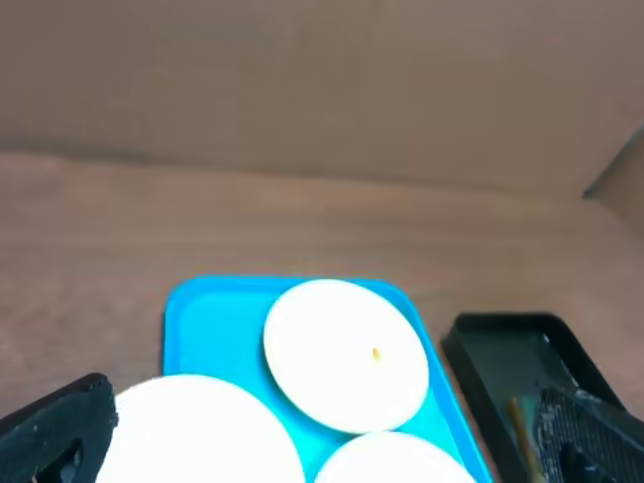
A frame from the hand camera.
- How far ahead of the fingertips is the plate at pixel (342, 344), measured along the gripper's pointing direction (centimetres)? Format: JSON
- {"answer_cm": 32.6}
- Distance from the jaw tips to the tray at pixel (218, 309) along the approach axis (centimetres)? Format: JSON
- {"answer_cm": 33.1}
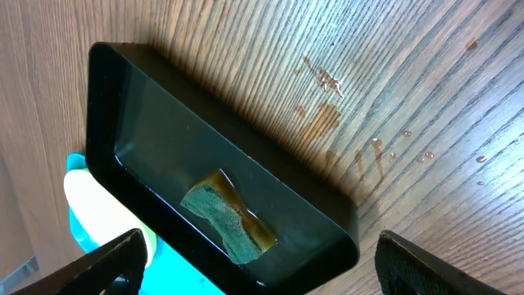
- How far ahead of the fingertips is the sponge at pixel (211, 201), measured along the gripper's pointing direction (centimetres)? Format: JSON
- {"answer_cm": 13.8}
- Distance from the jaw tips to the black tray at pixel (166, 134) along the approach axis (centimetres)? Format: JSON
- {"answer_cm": 18.2}
